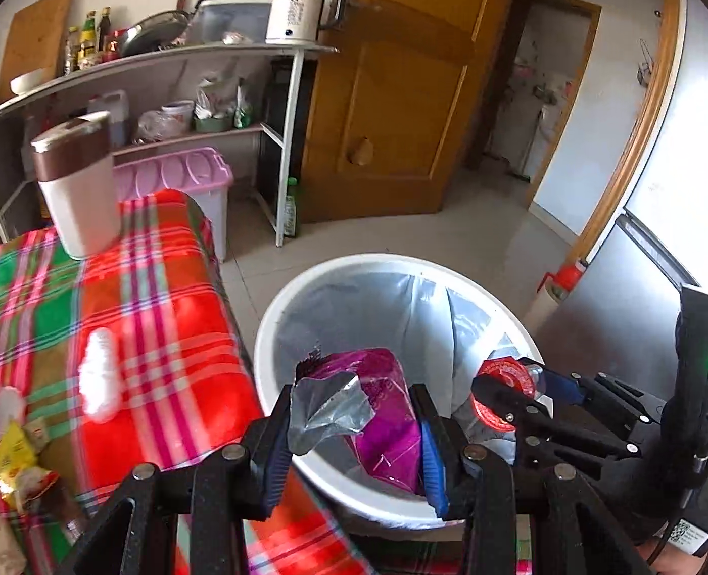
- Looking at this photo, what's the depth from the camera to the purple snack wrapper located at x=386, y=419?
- 9.9 cm
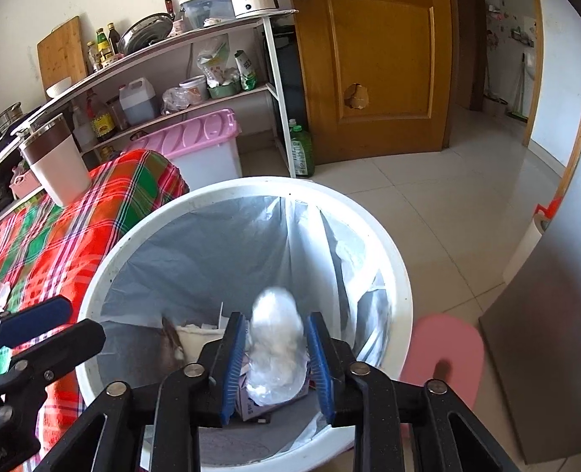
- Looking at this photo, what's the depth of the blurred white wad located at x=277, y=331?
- 10.2 cm
